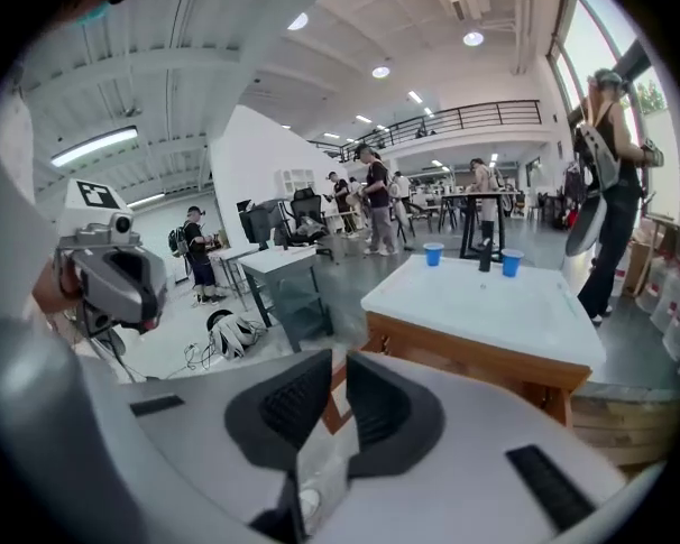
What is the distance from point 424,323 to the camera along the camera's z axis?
35.4 cm

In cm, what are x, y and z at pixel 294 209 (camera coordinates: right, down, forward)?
(-75.1, -103.6, 262.6)

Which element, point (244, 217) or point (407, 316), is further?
point (244, 217)

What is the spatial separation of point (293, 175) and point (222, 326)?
374.4 cm

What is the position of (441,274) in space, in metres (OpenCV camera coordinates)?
(0.350, 0.010, 0.533)

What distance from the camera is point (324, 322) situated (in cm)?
141.3

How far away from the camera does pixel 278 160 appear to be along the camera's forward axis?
326.2cm

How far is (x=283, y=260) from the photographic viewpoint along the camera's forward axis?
43.46 inches

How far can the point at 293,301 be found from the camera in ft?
4.140

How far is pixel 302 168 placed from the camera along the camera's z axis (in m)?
3.881

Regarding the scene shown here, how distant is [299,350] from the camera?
123.4 centimetres

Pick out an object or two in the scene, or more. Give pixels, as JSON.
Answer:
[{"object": "thin clear packet", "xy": [322, 457]}]

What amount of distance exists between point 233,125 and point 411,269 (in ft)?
12.268

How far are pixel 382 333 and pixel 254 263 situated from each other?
1.078 meters

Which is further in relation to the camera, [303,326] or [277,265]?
[303,326]

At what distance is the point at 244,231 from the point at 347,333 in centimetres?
243.3

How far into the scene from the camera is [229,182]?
2.303 meters

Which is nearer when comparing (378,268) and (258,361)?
(258,361)
